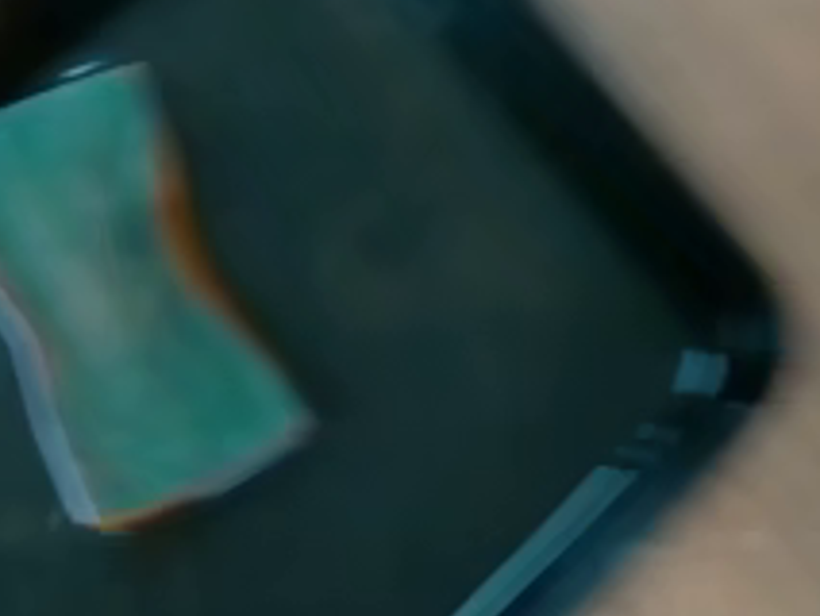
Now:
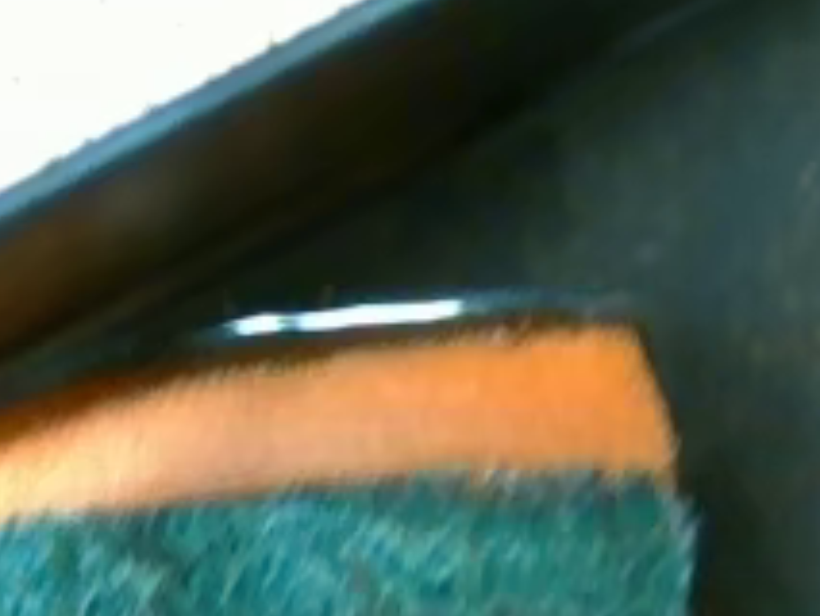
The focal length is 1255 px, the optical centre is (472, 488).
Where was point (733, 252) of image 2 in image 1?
[167, 53]
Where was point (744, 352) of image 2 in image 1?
[184, 84]
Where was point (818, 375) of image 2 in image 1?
[213, 86]
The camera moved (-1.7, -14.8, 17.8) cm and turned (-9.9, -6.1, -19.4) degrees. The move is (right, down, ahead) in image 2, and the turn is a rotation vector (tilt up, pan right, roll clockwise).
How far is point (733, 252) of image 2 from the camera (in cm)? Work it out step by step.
Same point in image 1: (167, 53)
Lens distortion: small
With the camera's turn undone = (167, 53) rotated by (9.9, 6.1, 19.4) degrees = (493, -258)
Parallax in y = -258 - 252 = -510 px
Pixels from centre = -258 - 488 = -746 px
Depth = (focal length · move down - pixels from centre · move ahead) / parallax = (1255 · (-14.8) - (-746) · 17.8) / (-510) = (-18574 - (-13278.8)) / (-510) = -5295.2 / (-510) = 10.4 cm
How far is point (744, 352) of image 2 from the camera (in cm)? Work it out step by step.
Same point in image 1: (184, 84)
Lens distortion: small
With the camera's turn undone = (184, 84) rotated by (9.9, 6.1, 19.4) degrees = (500, -218)
Parallax in y = -218 - 352 = -570 px
Pixels from centre = -218 - 488 = -706 px
Depth = (focal length · move down - pixels from centre · move ahead) / parallax = (1255 · (-14.8) - (-706) · 17.8) / (-570) = (-18574 - (-12566.8)) / (-570) = -6007.2 / (-570) = 10.5 cm
